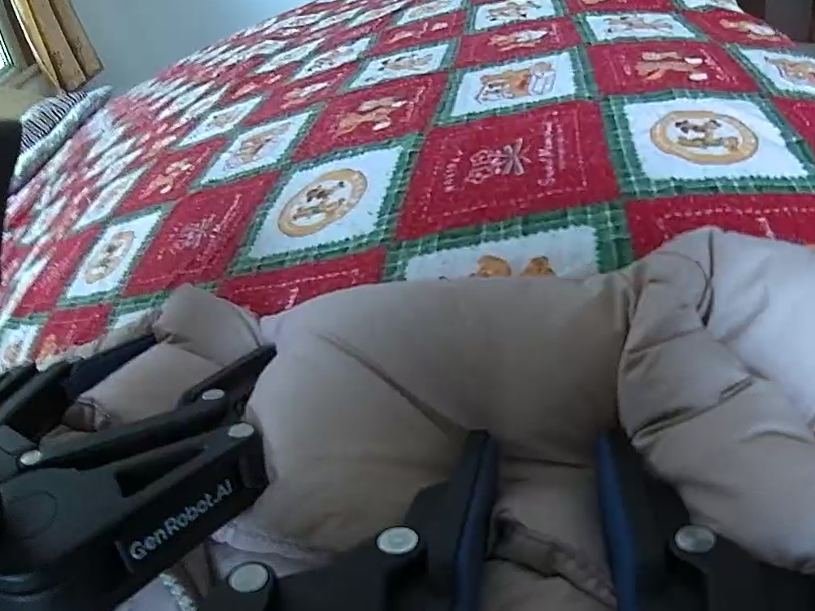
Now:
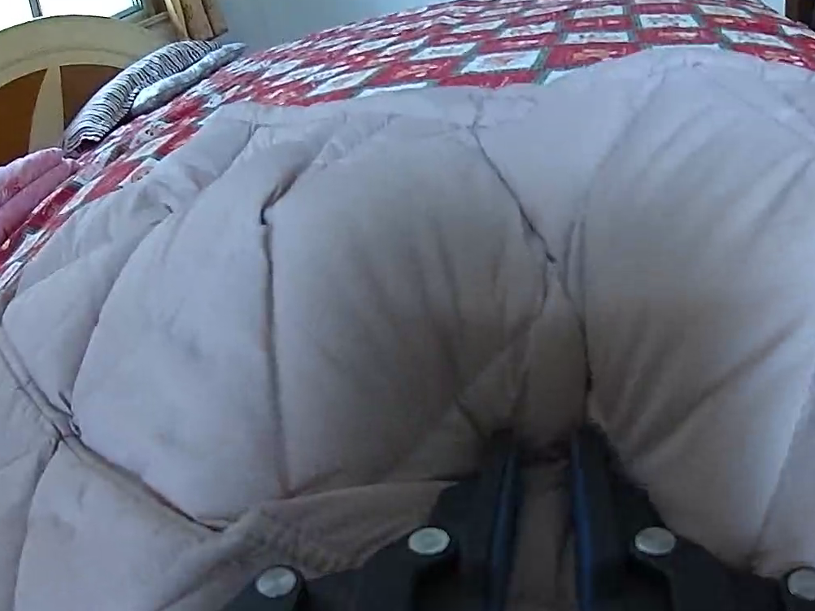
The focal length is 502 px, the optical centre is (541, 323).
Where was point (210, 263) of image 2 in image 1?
out of view
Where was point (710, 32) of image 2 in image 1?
[567, 26]
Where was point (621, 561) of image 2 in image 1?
on the gripper
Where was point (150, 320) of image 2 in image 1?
out of view
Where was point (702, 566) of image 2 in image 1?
on the gripper
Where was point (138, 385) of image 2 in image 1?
out of view
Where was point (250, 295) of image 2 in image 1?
out of view
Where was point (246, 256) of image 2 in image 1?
out of view
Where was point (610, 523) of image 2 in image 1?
on the gripper
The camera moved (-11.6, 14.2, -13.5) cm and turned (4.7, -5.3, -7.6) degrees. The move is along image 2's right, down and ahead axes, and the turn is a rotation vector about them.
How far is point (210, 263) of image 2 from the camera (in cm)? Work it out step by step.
Match in image 1: out of view, so can't triangulate
Depth by eye: about 12.0 cm
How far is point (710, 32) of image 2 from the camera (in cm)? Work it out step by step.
Match in image 1: (567, 26)
Lens distortion: too large to triangulate
Depth by eye: about 48.7 cm
